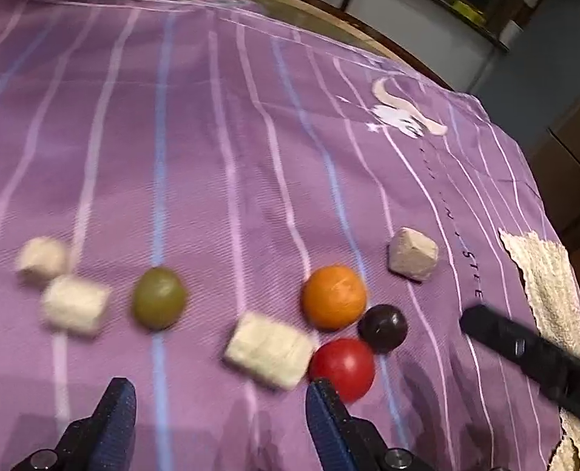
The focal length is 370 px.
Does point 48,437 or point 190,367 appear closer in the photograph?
point 48,437

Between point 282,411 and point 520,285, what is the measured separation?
0.29 metres

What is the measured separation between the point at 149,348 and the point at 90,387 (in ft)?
0.11

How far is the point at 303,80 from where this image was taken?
36.2cm

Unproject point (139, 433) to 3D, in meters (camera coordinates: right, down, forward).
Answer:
(-0.060, 0.081, 0.128)

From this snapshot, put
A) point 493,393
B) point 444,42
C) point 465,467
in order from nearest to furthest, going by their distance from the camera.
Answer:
point 465,467 → point 493,393 → point 444,42

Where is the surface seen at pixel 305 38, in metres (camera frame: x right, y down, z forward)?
(0.030, -0.256, 0.438)

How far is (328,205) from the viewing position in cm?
25.4

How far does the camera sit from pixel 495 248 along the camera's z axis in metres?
0.33

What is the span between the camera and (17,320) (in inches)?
5.13

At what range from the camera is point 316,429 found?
9.6 centimetres

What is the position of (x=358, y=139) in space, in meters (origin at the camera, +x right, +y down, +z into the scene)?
(0.062, -0.086, 0.323)

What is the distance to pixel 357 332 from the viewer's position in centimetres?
20.5

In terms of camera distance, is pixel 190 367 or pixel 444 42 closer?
pixel 190 367

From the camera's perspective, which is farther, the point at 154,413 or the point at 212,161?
the point at 212,161

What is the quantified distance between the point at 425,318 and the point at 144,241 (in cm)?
18.1

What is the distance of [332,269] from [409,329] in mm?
73

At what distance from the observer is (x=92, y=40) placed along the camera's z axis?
27.8 cm

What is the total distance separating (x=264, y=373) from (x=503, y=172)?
465 mm

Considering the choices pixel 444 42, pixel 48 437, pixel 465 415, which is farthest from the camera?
pixel 444 42

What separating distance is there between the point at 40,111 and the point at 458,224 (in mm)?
348

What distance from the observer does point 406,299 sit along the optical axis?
0.24 m

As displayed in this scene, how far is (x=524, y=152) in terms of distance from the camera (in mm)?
1234
